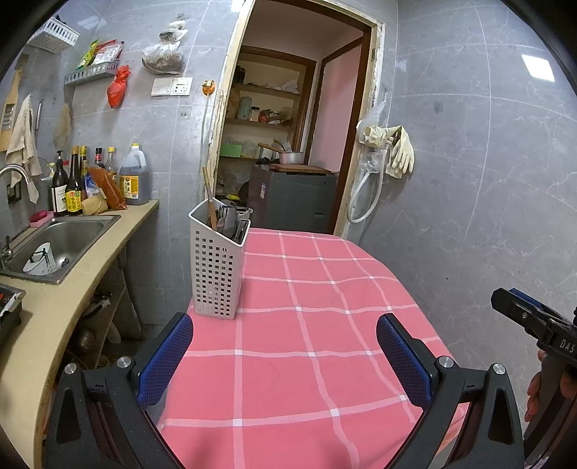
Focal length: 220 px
Q: Which of these two is further from the camera: the surface at x=361, y=101, the surface at x=241, y=120?
A: Measured from the camera, the farther of the surface at x=361, y=101 and the surface at x=241, y=120 is the surface at x=241, y=120.
Q: From this vantage point, how far off is the surface at x=368, y=185?
A: The camera sees the surface at x=368, y=185 at a depth of 1.050m.
Q: I'd like to know the distance between the surface at x=361, y=101 and the surface at x=241, y=120.
A: The real-world distance between the surface at x=361, y=101 and the surface at x=241, y=120 is approximately 1.332m.
Q: Please estimate how far the surface at x=271, y=378 lies from the surface at x=404, y=264.
A: The segment joining the surface at x=271, y=378 and the surface at x=404, y=264 has a length of 0.876m.
Q: Which object, the surface at x=147, y=251 or the surface at x=271, y=378, has more distance to the camera?
A: In terms of distance to the camera, between the surface at x=147, y=251 and the surface at x=271, y=378 the larger belongs to the surface at x=147, y=251.
Q: From the camera's viewpoint, is the surface at x=404, y=264 closer in than the surface at x=106, y=259?
A: no
